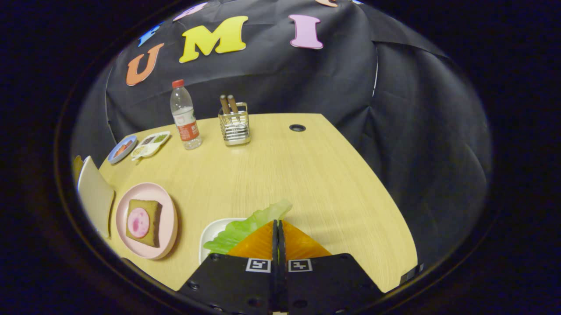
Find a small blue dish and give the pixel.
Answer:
(122, 149)

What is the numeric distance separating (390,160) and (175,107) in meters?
0.886

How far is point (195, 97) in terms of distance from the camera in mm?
533

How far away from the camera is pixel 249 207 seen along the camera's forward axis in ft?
0.741

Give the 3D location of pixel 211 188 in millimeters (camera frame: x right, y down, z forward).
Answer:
(-146, 63, 252)

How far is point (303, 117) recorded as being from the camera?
23.19 inches

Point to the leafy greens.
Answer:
(245, 229)

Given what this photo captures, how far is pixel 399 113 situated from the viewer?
0.449 meters

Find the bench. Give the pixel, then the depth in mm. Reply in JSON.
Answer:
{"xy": [280, 175], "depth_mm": 296}

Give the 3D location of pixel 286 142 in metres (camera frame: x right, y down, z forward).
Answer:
(0.005, -0.062, 0.408)

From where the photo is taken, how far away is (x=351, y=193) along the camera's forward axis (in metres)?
0.258

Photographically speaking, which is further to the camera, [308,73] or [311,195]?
[308,73]

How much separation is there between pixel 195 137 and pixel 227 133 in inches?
4.14

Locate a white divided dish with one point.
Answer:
[151,144]

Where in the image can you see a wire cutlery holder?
(235, 127)

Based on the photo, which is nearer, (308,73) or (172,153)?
(172,153)

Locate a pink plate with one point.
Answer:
[168, 218]

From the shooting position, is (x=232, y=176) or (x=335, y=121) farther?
(x=335, y=121)

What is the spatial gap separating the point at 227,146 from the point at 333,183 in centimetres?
29.7

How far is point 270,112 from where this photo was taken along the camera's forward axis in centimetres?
68.8

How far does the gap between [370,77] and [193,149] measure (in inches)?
35.43

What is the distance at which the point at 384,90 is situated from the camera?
1.608 ft

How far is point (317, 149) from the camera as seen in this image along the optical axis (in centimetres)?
38.5
